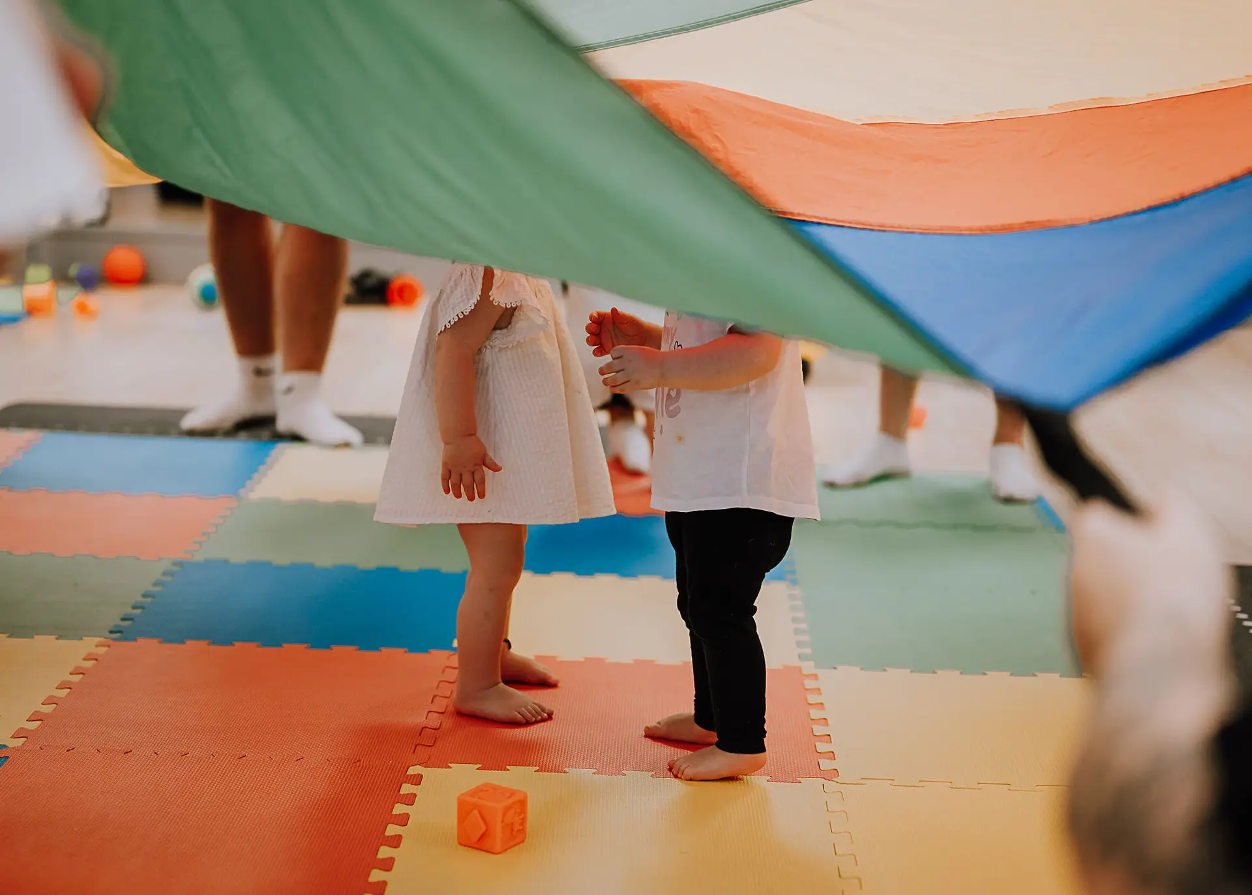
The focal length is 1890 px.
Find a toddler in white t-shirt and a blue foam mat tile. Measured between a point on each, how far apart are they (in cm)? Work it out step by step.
Toddler in white t-shirt: pixel (719, 503), depth ≈ 255.6 cm
Blue foam mat tile: pixel (302, 607), depth ≈ 324.2 cm
Gap in the image plane ≈ 71.0 cm
Depth gap = 324.2 - 255.6 = 68.6 cm
Straight-line distance = √(gap in the image plane² + depth gap²) = √(71.0² + 68.6²) = 98.7 cm
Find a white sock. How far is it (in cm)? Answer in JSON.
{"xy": [239, 400], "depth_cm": 440.2}
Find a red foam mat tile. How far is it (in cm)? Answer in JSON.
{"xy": [252, 701], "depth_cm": 287.0}
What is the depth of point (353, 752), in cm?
272.8
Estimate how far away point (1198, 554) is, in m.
1.80
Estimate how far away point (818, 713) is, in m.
2.90
